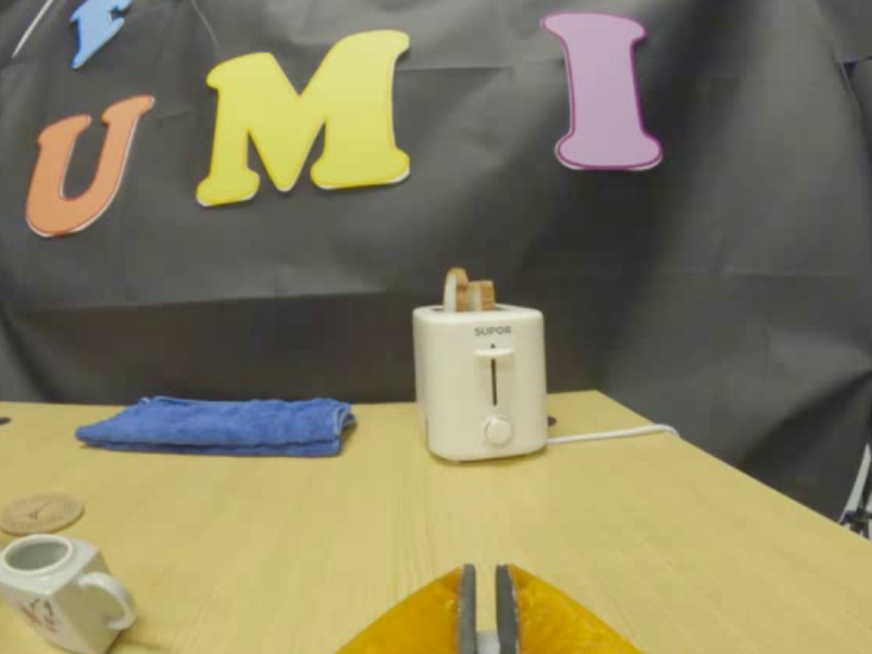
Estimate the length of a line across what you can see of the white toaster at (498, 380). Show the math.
Actual size ≈ 13.1 cm
Endpoints: (417, 384), (545, 379)
Size in the image = √((545 - 417)² + (384 - 379)²) = 128 px
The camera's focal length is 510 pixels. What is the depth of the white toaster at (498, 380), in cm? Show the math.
Distance from the camera = focal length × actual size / size in the image = 510 × 13.1 / 128 = 52.2 cm
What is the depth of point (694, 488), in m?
0.414
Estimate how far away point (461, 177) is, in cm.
69.7
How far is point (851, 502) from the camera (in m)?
0.718
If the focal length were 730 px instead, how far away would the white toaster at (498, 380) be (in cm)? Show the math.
Distance from the camera = focal length × actual size / size in the image = 730 × 13.1 / 128 = 74.7 cm
